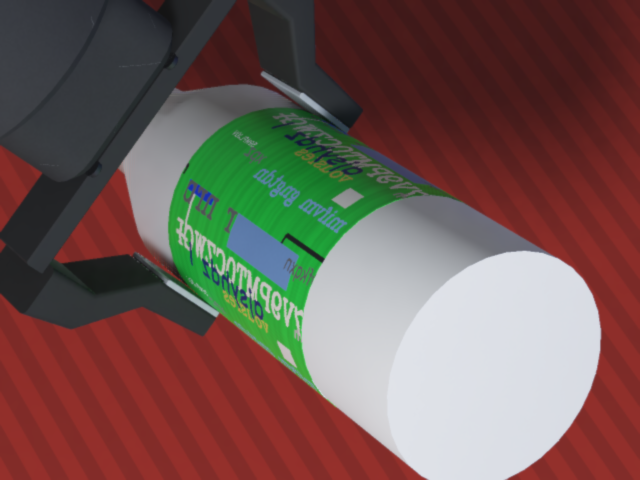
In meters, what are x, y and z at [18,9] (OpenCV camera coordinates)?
(-0.070, -0.053, 0.471)

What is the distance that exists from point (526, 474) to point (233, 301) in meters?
0.19

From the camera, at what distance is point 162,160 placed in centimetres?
56.0

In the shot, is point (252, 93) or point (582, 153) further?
point (582, 153)

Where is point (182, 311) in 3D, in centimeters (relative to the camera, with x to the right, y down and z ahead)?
(-3.7, 1.9, 55.2)

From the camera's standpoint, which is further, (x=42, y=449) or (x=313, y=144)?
(x=42, y=449)

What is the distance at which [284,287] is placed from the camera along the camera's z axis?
50.0 cm

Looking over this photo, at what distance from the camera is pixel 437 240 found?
0.47 m

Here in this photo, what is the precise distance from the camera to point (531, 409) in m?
0.48

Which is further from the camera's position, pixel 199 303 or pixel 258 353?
pixel 258 353

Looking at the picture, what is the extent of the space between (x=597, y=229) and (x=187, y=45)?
23.5 centimetres

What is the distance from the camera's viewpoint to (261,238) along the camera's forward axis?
0.51 metres

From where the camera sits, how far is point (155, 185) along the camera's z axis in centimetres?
56.0

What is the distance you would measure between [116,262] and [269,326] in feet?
0.21

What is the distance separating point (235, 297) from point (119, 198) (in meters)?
0.20

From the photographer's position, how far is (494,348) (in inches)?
18.61

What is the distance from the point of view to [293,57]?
21.35 inches
